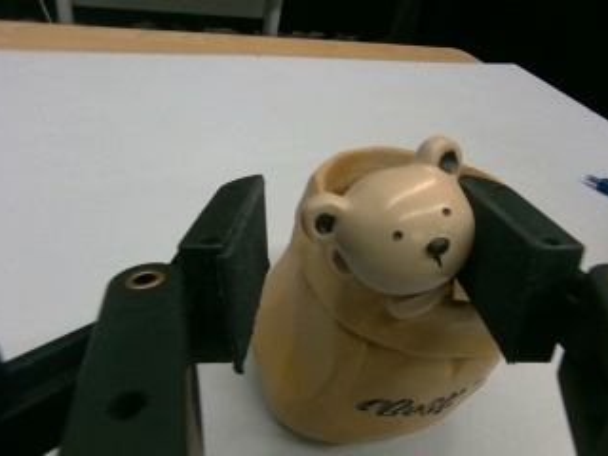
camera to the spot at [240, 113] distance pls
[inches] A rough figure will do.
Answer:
About 11 inches
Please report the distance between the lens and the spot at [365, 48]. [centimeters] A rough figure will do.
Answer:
About 51 centimeters
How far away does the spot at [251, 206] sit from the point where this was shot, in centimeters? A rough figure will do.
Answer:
About 9 centimeters
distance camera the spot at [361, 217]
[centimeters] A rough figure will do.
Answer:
About 7 centimeters
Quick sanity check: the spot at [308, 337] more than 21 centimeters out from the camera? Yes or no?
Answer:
No
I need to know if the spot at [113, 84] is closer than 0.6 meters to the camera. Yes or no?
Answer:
Yes
